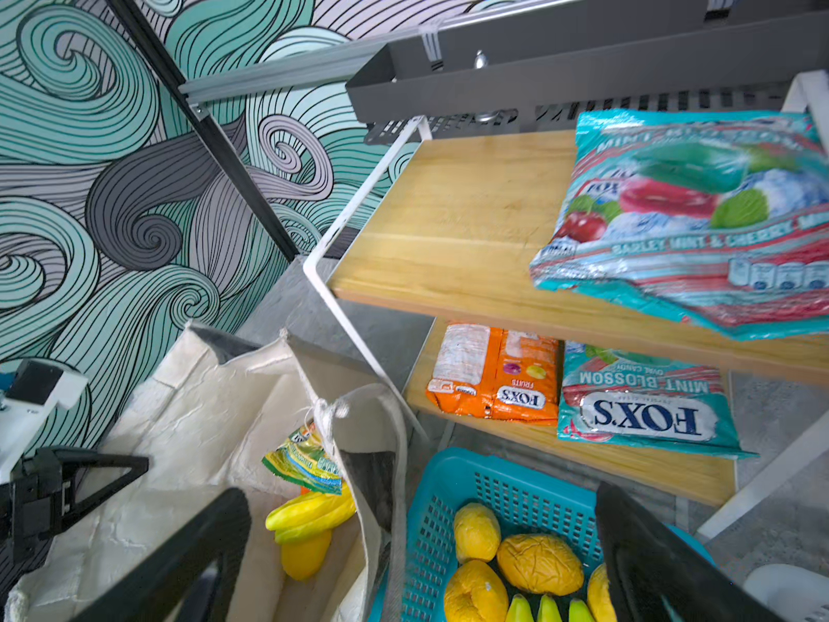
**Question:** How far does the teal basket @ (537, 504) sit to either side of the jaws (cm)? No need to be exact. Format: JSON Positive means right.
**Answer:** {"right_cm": 13}

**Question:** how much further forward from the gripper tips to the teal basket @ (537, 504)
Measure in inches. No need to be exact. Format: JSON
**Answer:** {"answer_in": 7}

